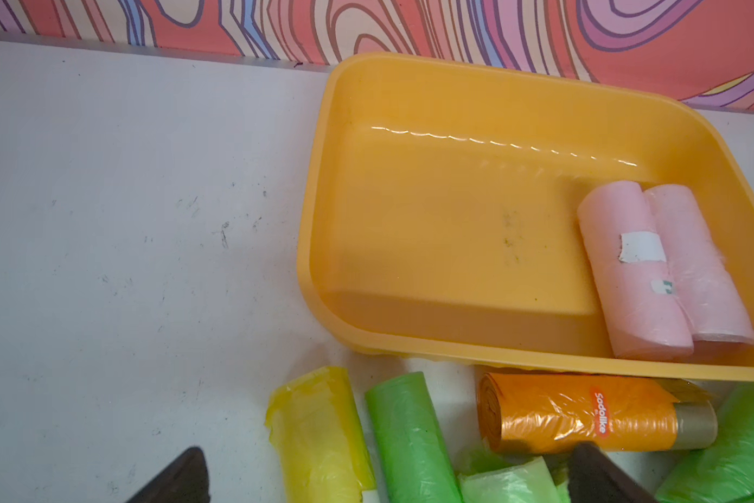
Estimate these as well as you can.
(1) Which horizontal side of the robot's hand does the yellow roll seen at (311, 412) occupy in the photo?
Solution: left
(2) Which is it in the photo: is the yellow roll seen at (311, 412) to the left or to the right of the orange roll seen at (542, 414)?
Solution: left
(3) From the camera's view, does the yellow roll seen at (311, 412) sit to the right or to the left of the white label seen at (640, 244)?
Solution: left
